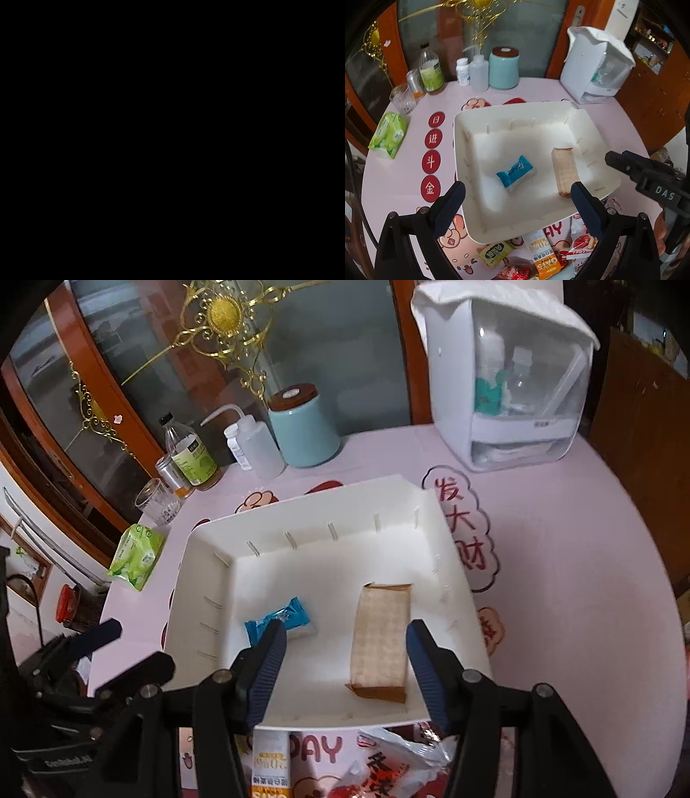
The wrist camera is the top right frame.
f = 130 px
Operator: I need to know if the green-label bottle near (431, 71) is closer than 9.2 in to the camera.
Robot: Nope.
Operator: The green packet near (496, 253) closer than the white covered container near (597, 64)?
Robot: Yep.
Operator: For the log: distance between the white tray near (517, 105) and the tan wafer pack near (565, 172)? I need it in inches. Just the number.
Robot: 7.4
Operator: If you measured straight from the teal jar near (503, 68) to the blue wrapped snack near (514, 171) with a ruler, what would you get? I need it in inches. Just the number.
Robot: 12.1
Operator: Tell me how far into the scene the tan wafer pack near (565, 172) sits, measured from the camera. I need it in inches. Just the number.
Robot: 11.5
Operator: Can you tell how far the squeeze bottle near (480, 73) is from the camera? I need it in inches. Just the number.
Robot: 14.0
Operator: Okay, the white tray near (517, 105) versus the pill bottle near (463, 72): which one's closer to the camera?
Robot: white tray
